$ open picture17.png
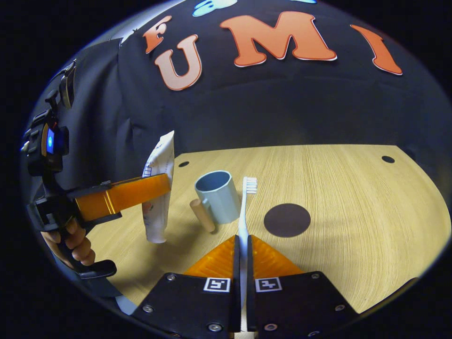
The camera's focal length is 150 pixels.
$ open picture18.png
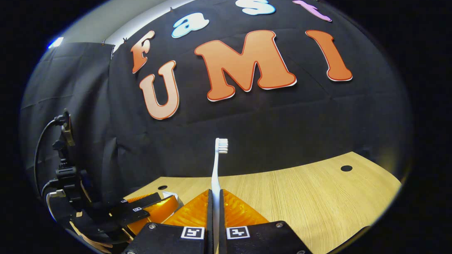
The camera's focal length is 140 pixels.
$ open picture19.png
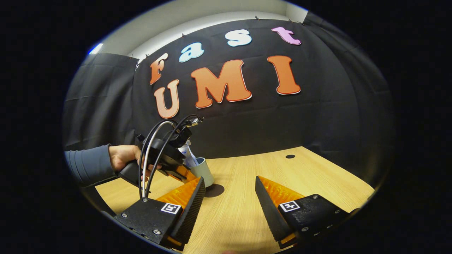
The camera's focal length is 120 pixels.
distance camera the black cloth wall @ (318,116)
It's 19.8in away.
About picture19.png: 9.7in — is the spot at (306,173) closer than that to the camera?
Nope.
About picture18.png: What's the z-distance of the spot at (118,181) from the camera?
That's 24.4in.
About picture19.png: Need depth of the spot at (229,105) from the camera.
Roughly 25.8in from the viewpoint.
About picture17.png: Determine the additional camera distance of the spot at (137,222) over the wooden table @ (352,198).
The spot at (137,222) is farther by 5.3in.
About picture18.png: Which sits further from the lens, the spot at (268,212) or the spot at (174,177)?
The spot at (174,177), it's more distant.
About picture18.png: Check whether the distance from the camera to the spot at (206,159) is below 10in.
Nope.
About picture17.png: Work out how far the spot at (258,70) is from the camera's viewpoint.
The camera is 16.6in from the spot at (258,70).
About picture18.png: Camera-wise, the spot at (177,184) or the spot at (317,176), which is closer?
The spot at (317,176) is nearer the lens.
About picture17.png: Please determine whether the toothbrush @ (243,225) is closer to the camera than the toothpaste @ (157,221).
Yep.
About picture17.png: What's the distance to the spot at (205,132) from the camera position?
It's roughly 28.4in from the lens.
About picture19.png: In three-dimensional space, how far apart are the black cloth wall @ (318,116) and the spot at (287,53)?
Straight line: 18.7in.
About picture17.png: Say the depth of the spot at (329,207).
9.9in from the camera.
